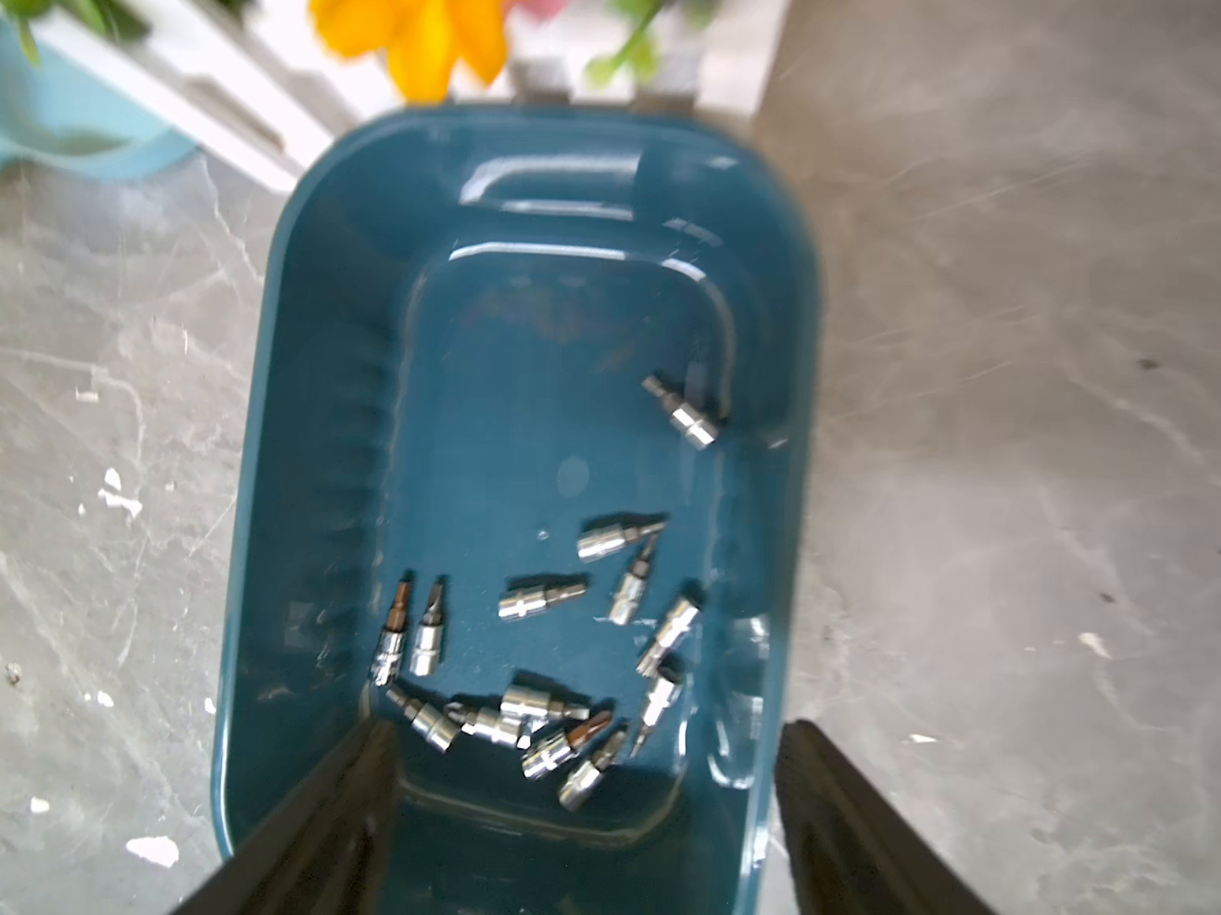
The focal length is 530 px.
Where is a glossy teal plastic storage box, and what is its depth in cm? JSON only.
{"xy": [516, 257], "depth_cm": 22.0}
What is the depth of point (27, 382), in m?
0.257
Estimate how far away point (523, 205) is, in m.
0.202
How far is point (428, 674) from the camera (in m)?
0.222
